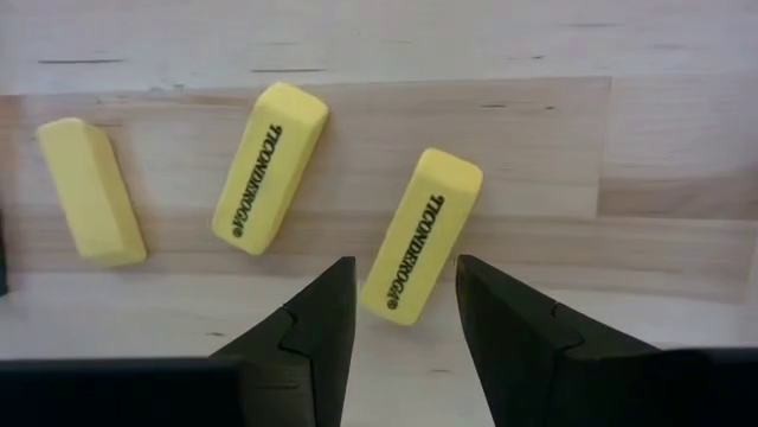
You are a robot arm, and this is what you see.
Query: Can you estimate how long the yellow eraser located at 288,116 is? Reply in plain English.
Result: About 2.3 inches, I think.
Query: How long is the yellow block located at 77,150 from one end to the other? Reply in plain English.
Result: I'd put the yellow block located at 77,150 at 2.3 inches.
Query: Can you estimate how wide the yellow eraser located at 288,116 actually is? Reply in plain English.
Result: Maybe 0.9 inches.
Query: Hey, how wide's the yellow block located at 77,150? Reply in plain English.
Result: 0.9 inches, roughly.
